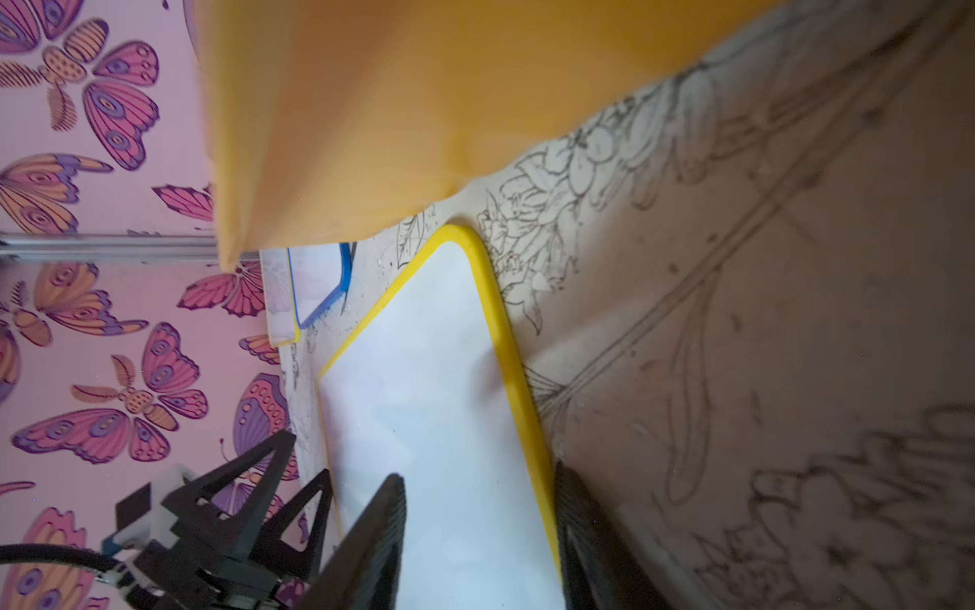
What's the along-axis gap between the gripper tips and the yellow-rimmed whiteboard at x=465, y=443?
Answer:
35 millimetres
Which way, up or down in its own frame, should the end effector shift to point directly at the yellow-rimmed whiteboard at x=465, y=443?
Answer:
down
